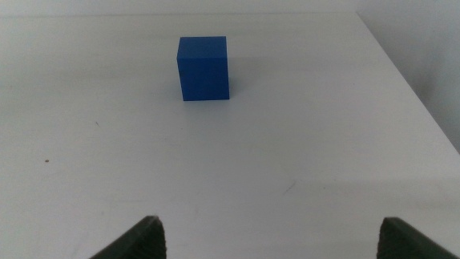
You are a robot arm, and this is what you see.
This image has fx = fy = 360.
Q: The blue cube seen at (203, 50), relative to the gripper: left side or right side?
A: Left
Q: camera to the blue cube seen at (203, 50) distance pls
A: 379 millimetres
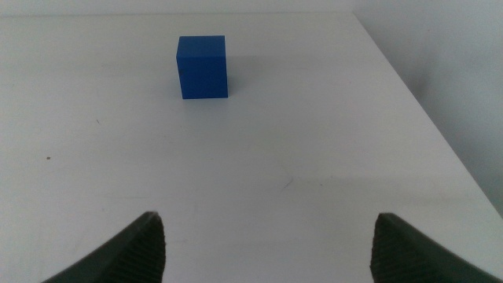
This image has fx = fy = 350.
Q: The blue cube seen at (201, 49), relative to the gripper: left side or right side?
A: Left
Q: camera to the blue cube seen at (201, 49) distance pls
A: 378 millimetres
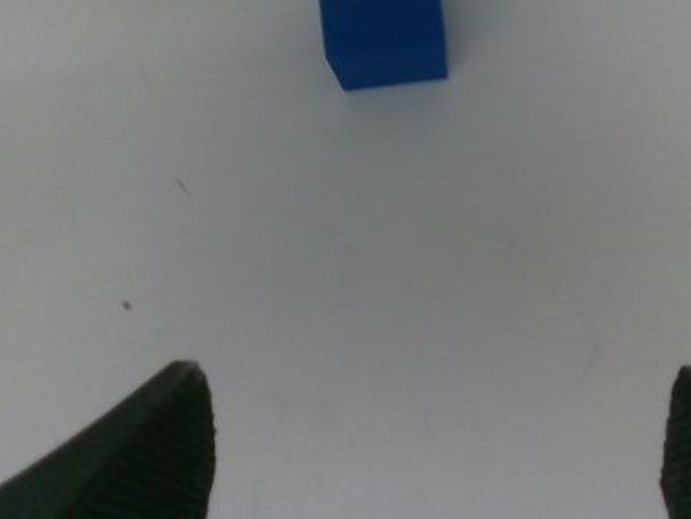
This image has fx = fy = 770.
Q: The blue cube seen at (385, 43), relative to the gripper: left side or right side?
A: Left
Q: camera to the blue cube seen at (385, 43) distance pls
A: 310 millimetres
